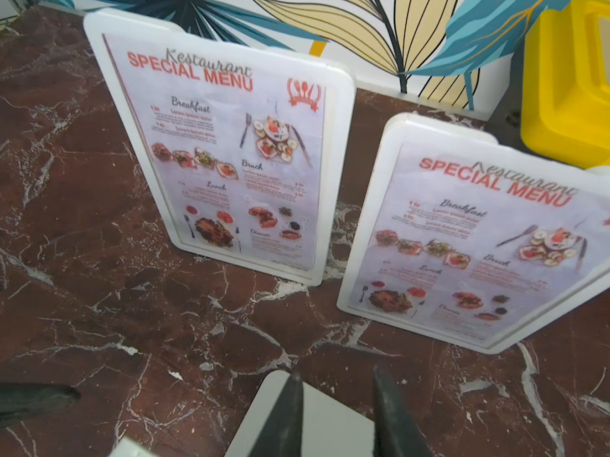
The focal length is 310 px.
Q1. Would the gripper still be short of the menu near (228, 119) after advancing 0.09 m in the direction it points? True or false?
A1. true

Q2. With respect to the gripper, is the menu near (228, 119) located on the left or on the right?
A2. left

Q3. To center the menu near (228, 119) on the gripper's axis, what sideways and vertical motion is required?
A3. 0.077 m left; 0.047 m up

